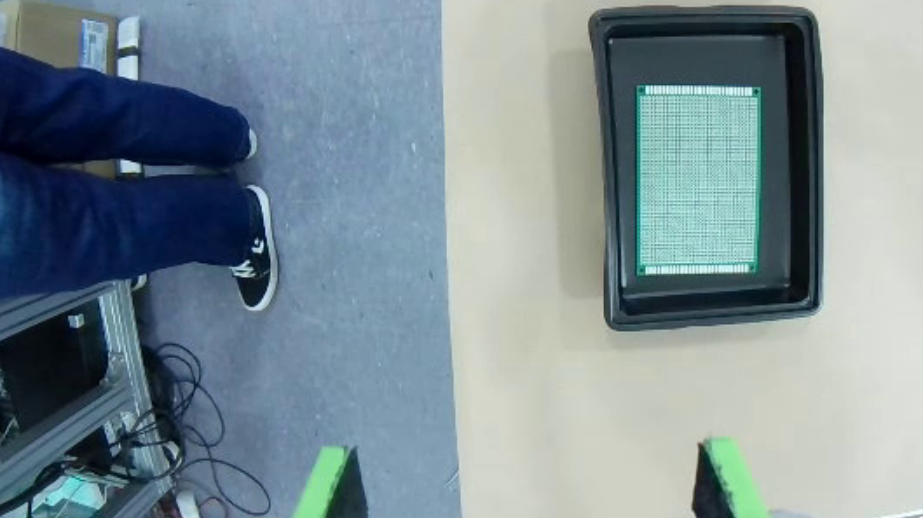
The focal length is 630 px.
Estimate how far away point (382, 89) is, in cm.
124.0
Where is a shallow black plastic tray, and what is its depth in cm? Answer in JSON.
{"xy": [690, 46], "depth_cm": 36.4}
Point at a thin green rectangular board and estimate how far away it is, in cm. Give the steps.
Pixel: (697, 131)
Edge pixels: (698, 86), (698, 272)
Apparent size = 272 − 86 = 186 px
Actual size ≈ 11.9 cm
Depth = focal length × actual size / apparent size = 630 × 11.9 / 186 = 40.3 cm
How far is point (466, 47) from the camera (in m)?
0.37
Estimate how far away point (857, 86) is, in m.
0.37
